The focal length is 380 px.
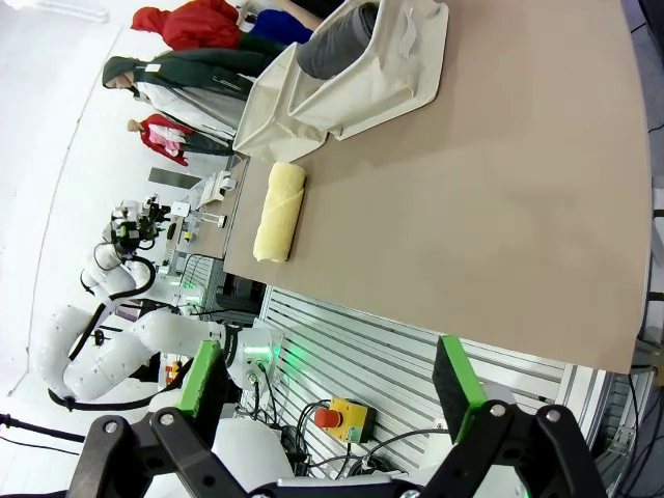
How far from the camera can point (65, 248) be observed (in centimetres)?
376.0

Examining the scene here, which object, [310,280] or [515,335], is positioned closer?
[515,335]

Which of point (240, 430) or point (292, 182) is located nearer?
point (240, 430)

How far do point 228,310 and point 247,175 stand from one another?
3.435ft

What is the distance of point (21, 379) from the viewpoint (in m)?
3.371

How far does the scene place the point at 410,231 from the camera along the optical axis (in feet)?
1.642

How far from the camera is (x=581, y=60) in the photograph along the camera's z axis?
12.21 inches

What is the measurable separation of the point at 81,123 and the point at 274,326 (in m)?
4.430

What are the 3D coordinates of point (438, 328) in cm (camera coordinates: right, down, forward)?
(12.2, 8.3, 42.0)

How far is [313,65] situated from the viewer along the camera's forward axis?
0.623m

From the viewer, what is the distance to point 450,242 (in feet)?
1.434

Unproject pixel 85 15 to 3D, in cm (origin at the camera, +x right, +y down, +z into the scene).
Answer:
(-345.6, -337.6, 365.9)

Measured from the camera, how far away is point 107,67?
176.8 cm

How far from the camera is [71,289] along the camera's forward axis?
12.426ft

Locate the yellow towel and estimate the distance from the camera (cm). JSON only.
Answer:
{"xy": [281, 211], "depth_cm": 78.5}

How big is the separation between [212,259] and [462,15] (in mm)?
1908

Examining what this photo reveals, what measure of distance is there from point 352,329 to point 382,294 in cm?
29.4

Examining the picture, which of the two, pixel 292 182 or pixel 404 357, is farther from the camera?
pixel 292 182
